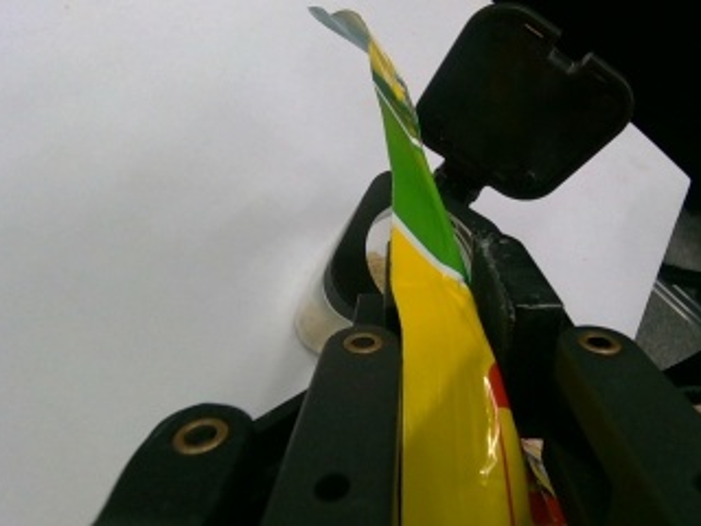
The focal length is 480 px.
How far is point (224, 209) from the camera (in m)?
0.27
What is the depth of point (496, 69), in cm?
18.4
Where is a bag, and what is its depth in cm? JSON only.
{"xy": [432, 362], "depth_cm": 8.2}
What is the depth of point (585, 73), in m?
0.17
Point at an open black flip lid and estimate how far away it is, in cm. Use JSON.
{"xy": [524, 104], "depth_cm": 19.1}
